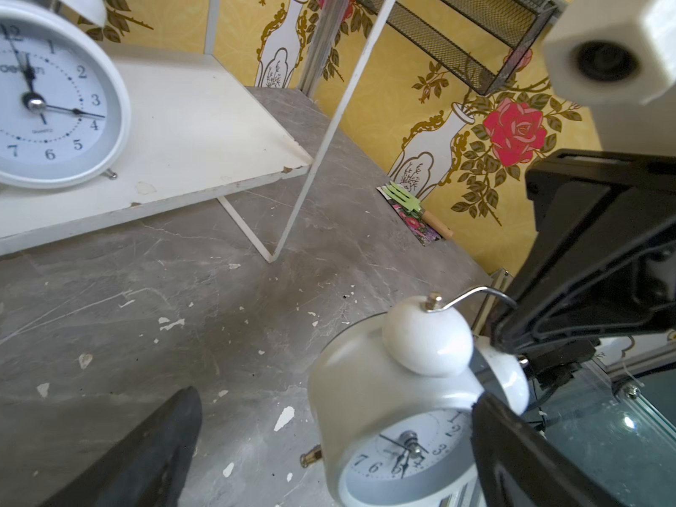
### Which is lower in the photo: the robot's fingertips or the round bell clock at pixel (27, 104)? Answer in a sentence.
In the photo, the robot's fingertips appear lower than the round bell clock at pixel (27, 104).

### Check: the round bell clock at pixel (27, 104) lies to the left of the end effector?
Yep.

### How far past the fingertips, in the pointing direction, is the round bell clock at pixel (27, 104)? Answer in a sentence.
The round bell clock at pixel (27, 104) lies ahead of the gripper tips, along the gripper axis, by 77 millimetres.

